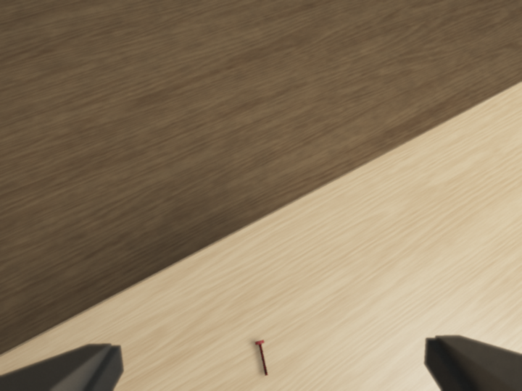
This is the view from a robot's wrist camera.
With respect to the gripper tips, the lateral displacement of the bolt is 0.3 cm left.
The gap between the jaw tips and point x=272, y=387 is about 22.9 cm.
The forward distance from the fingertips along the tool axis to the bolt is 18.2 cm.
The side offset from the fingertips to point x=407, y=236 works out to 13.0 cm right.
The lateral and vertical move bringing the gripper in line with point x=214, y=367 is 3.9 cm left and 13.4 cm down.
